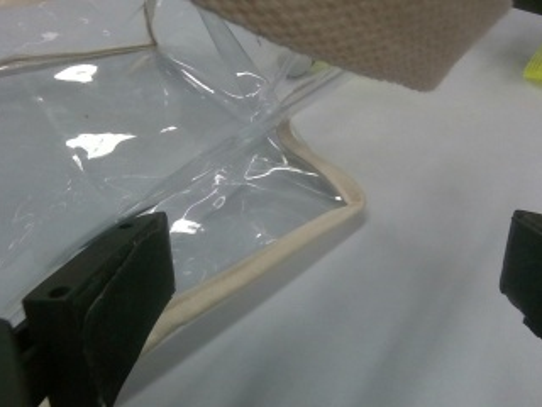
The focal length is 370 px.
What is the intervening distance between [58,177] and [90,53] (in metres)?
0.147

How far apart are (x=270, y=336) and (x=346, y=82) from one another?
22.5 cm

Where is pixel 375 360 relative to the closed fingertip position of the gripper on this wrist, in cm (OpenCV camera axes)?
(2.1, 5.1, 2.1)

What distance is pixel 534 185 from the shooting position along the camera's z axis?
0.702 feet

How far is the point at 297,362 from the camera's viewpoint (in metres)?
0.132

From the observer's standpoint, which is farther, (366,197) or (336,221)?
(366,197)

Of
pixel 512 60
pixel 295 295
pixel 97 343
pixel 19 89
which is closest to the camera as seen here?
pixel 97 343

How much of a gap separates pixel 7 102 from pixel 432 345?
275 millimetres

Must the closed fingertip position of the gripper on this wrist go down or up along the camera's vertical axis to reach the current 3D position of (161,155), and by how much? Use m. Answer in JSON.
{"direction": "up", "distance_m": 0.035}

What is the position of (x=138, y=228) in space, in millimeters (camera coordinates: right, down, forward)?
(-29, 5, 84)

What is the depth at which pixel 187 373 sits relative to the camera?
128 millimetres

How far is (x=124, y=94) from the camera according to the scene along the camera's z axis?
0.258m

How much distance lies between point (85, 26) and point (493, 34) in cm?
43.5

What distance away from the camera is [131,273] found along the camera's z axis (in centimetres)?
7.5

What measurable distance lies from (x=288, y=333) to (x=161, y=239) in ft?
0.240

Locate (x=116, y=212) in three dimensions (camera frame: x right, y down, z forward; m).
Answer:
(-0.073, 0.004, 0.179)

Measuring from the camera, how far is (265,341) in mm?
137

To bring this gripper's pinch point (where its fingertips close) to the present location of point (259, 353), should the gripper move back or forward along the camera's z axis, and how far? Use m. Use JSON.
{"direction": "forward", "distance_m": 0.021}

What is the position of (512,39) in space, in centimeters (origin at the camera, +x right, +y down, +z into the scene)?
(28.0, -19.0, 40.4)

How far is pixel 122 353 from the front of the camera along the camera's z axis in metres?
0.071

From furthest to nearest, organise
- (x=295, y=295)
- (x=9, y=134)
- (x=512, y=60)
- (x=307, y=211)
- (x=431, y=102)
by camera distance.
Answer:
(x=512, y=60) → (x=431, y=102) → (x=9, y=134) → (x=307, y=211) → (x=295, y=295)

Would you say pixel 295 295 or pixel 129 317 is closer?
pixel 129 317

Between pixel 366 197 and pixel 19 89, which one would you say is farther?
pixel 19 89

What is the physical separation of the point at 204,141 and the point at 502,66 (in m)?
0.307

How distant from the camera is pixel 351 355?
0.442 ft

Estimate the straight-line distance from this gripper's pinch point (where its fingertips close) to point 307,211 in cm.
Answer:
7.2

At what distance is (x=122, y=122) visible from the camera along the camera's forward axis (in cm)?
23.3
